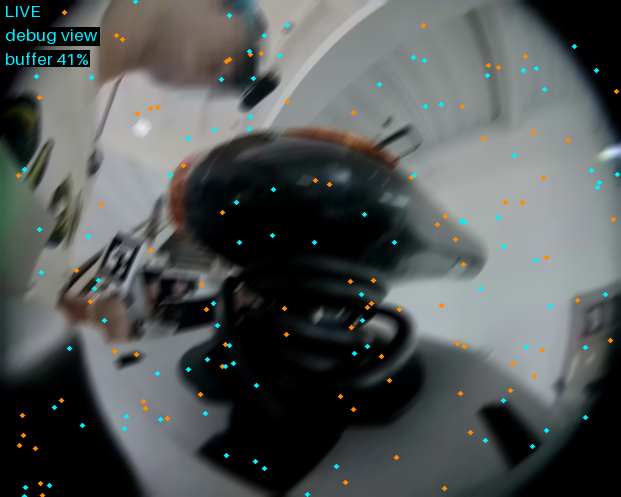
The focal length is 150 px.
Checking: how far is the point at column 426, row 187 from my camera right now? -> 113.1 centimeters.
